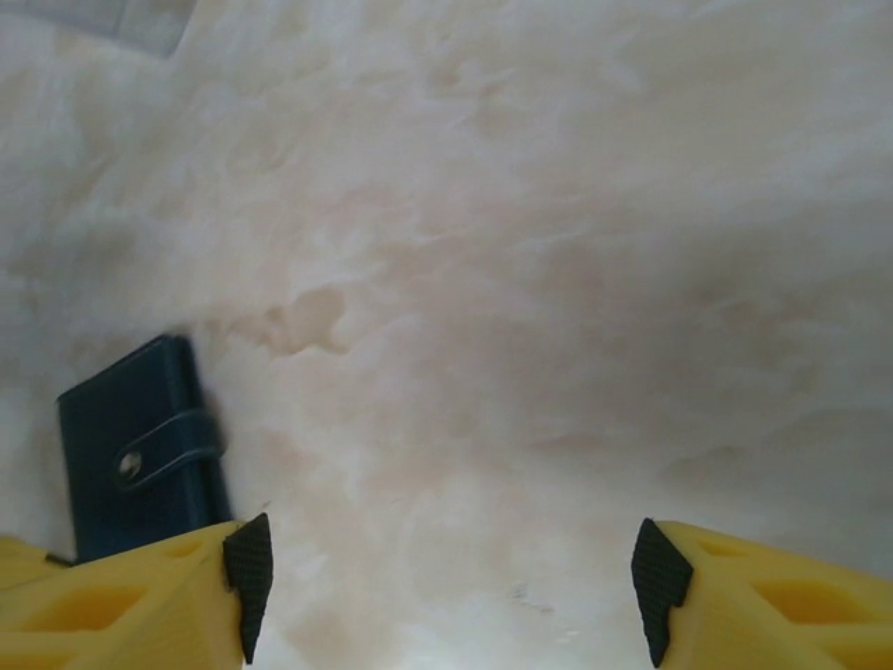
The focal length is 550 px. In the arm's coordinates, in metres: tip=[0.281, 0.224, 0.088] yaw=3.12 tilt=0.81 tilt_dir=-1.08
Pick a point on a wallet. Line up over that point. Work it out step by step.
Wallet: pixel (141, 436)
Where the gripper would land: (569, 515)
Offset right in the picture ≈ -0.172 m
Offset up in the picture ≈ 0.026 m
Picture right, in the arm's axes = (cos(yaw), sin(yaw)) = (cos(3.12), sin(3.12)) = (-1.000, 0.022)
Picture up, in the arm's axes = (-sin(yaw), cos(yaw)) = (-0.022, -1.000)
Move = offset right × picture right + offset up × picture up = -0.172 × (-1.000, 0.022) + 0.026 × (-0.022, -1.000) = (0.171, -0.030) m
Target = tip + move = (0.281, 0.224) + (0.171, -0.030) = (0.452, 0.194) m
Distance to move = √(0.171² + (-0.030)²) = 0.174 m
Lined up to begin with (within 0.02 m)? 0.174 ≥ 0.02, so no
